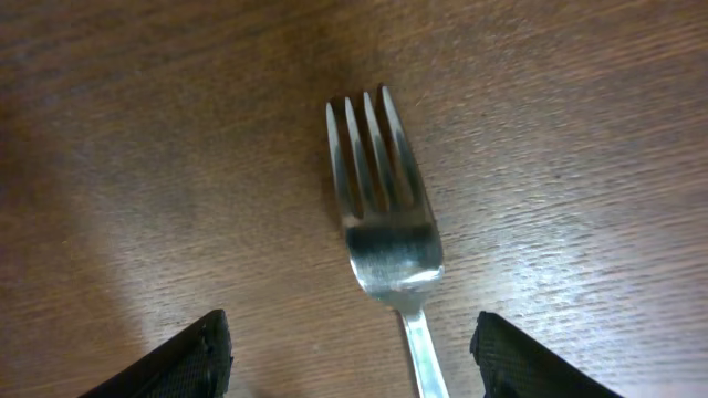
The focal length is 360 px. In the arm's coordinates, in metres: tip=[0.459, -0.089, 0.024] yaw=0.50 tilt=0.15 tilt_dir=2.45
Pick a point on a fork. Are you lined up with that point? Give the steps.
Fork: pixel (392, 237)
Spot straight below the gripper: (355, 273)
Gap right in the picture ≈ 0.011 m
Gap up in the picture ≈ 0.020 m
Picture right, in the arm's axes = (cos(yaw), sin(yaw)) = (cos(0.50), sin(0.50)) = (0.878, 0.479)
Picture up, in the arm's axes = (-sin(yaw), cos(yaw)) = (-0.479, 0.878)
Move = gap right · picture right + gap up · picture up = 0.011 · (0.878, 0.479) + 0.020 · (-0.479, 0.878) = (0.000, 0.023) m
Target = tip + move = (0.459, -0.089) + (0.000, 0.023) = (0.459, -0.066) m
Length of the move = √(0.000² + 0.023²) = 0.023 m
Lined up (within 0.02 m)? 0.023 ≥ 0.02, so no
